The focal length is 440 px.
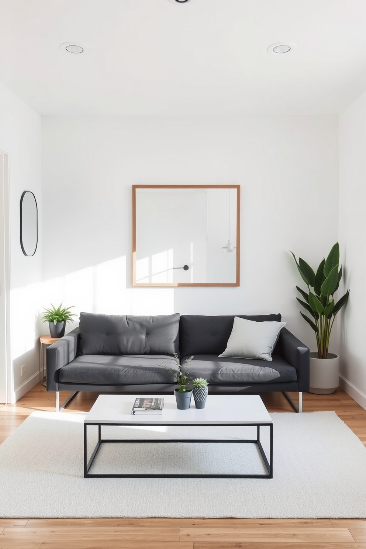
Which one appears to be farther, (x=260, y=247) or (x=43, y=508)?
(x=260, y=247)

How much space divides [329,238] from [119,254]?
221 cm

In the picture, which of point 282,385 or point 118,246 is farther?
point 118,246

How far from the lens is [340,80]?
362 centimetres

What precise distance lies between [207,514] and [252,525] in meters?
0.23

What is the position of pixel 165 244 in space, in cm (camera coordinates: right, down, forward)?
(-19, -31, 458)

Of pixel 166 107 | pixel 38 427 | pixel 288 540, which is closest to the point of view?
pixel 288 540

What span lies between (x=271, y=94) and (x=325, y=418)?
9.27ft

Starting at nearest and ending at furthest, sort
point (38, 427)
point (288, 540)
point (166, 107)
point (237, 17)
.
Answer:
point (288, 540) → point (237, 17) → point (38, 427) → point (166, 107)

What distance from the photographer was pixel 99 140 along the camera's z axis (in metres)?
4.60

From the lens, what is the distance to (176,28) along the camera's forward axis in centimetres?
275

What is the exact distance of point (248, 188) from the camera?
15.1ft

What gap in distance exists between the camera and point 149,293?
464 centimetres

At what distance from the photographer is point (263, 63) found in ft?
10.7

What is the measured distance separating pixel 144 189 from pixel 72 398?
7.17 feet

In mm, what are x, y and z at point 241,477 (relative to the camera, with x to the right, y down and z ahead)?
(346, 1213, 2619)

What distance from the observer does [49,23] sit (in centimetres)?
269

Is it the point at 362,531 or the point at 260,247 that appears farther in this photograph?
the point at 260,247

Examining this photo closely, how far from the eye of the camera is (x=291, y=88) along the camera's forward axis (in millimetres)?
3791

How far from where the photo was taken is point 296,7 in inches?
99.0

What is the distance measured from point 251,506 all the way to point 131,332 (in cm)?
214

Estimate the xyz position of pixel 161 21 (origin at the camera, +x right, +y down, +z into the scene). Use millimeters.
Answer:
(-132, -1542, 2684)

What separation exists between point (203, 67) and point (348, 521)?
10.2 ft
